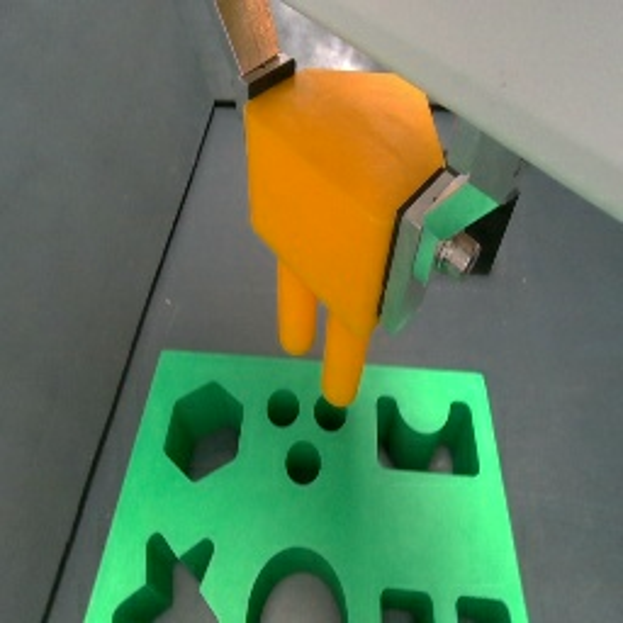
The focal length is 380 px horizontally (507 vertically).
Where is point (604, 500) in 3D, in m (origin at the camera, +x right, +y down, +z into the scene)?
(0.213, 0.099, 0.267)

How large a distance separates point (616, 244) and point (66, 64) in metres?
0.56

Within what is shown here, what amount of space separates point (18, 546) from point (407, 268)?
272 mm

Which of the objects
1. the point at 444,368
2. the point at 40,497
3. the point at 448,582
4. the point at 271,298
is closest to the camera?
the point at 448,582

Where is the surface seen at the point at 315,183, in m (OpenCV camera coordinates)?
(0.003, -0.031, 0.121)

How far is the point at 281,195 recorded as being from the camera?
13.8 cm

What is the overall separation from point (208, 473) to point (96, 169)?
0.776 ft

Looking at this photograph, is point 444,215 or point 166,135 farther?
point 166,135

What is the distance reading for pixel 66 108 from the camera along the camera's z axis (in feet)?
1.13

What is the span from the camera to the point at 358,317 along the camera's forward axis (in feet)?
0.45

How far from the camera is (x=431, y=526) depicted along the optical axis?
0.706ft

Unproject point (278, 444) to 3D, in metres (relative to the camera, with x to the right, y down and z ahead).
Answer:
(-0.016, 0.062, 0.241)

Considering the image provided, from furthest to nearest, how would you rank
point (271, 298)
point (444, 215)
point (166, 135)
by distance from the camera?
point (166, 135), point (271, 298), point (444, 215)

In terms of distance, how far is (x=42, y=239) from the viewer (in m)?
0.30

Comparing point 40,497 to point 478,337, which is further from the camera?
point 478,337

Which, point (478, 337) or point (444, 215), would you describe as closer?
point (444, 215)

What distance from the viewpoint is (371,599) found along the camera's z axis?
199mm

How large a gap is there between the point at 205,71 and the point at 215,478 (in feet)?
1.45

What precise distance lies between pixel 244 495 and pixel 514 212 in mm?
362

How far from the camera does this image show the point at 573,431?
29.2cm

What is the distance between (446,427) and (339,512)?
0.10m

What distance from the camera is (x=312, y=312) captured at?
7.61 inches

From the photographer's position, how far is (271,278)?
376mm
